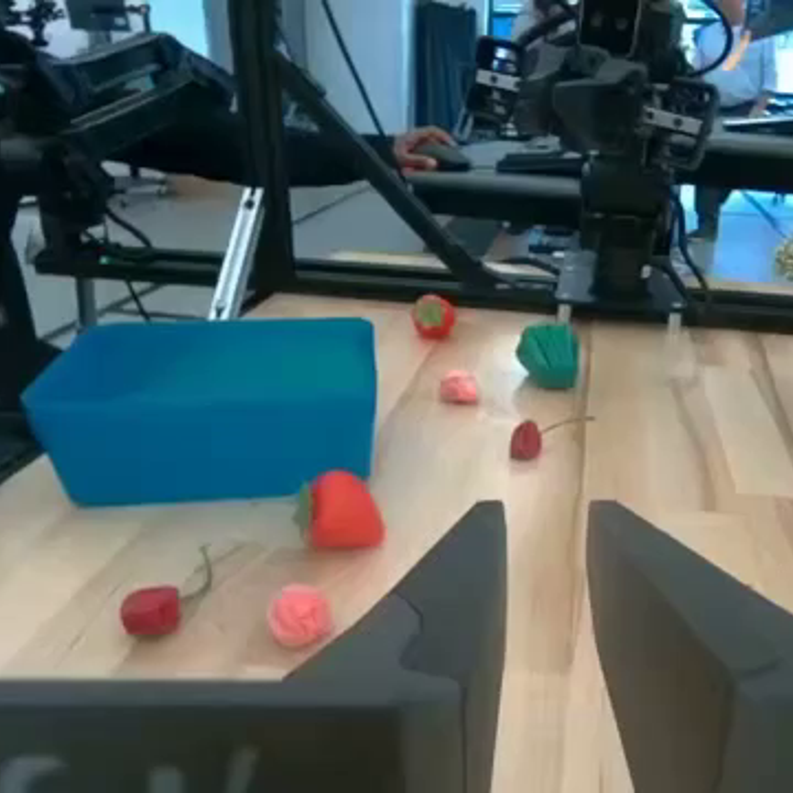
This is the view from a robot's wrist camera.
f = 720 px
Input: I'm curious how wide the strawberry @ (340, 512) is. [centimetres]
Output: 3.7 cm
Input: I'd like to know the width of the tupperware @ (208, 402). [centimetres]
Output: 17.5 cm
